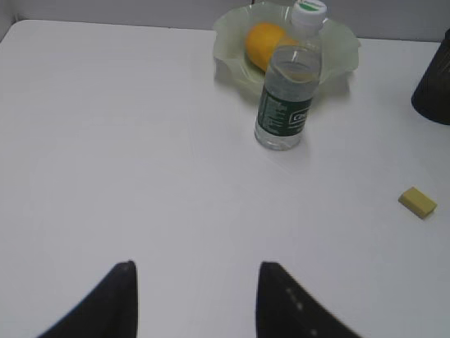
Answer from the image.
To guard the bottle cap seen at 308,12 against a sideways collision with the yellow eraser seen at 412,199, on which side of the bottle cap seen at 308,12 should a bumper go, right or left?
Right.

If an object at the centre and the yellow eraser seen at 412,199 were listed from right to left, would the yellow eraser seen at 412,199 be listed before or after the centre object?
Before.

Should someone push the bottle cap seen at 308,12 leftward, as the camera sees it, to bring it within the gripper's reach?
Yes.

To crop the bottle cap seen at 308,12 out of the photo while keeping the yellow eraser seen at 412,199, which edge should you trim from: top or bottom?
Top.

